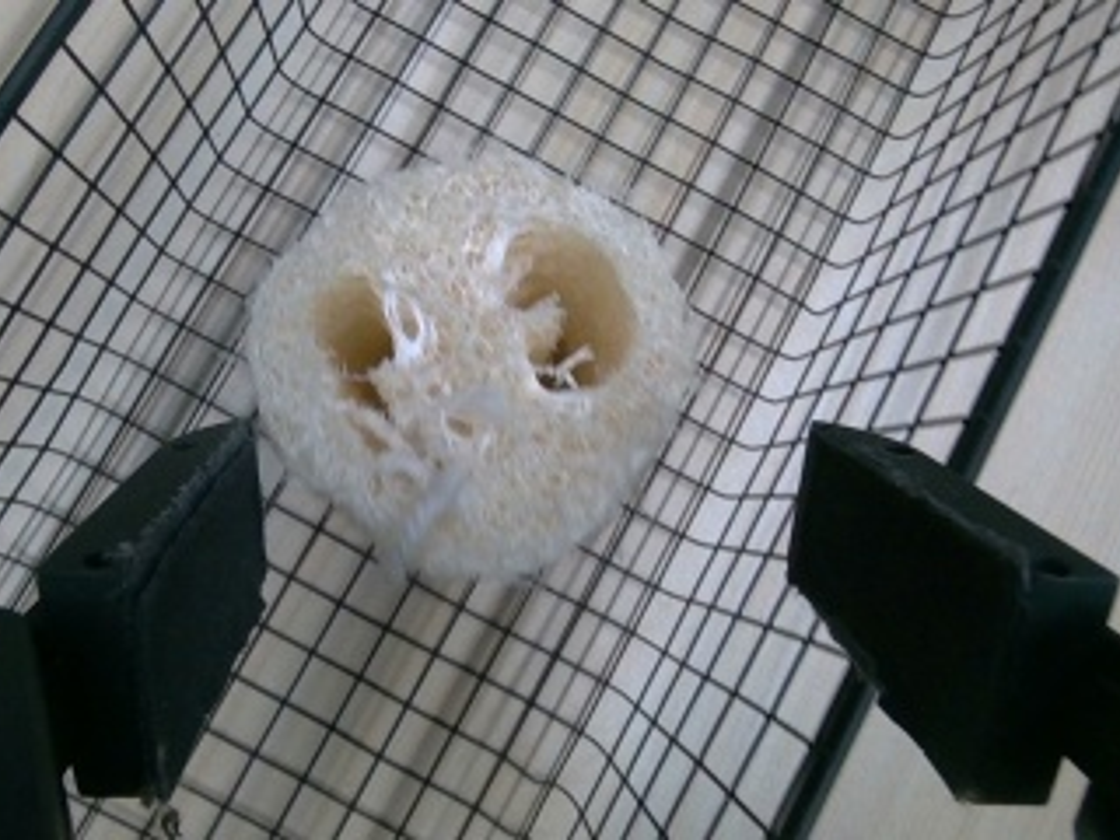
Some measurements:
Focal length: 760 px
Q: Tell me how wide the pale round loofah slice at 474,358 is. Use millimetres.
A: 58mm
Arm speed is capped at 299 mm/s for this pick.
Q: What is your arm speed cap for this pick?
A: 299 mm/s
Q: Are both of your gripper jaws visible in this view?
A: Yes, one dark jaw is visible on each side of the picture.
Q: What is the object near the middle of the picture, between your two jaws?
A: It is a pale, round slice of loofah with holes through it.
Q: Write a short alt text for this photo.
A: A gripper's dark jaws reach toward a pale fibrous item in a black wire mesh basket.
